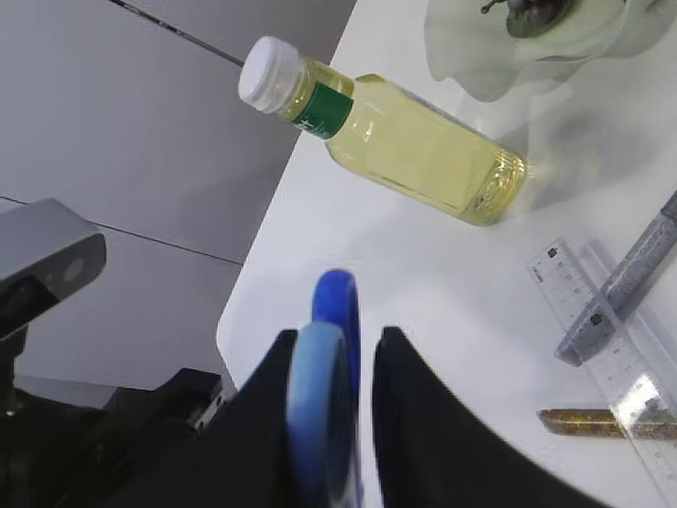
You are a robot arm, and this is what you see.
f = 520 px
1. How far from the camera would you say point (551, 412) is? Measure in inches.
Point (551, 412) sits about 12 in away.
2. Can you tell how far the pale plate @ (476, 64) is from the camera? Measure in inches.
It's 16 in away.
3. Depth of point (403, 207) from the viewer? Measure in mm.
489 mm or so.
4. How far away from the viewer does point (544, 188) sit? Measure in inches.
About 14 in from the camera.
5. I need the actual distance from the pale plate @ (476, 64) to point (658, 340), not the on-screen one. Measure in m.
roughly 0.24 m
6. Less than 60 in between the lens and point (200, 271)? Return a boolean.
True
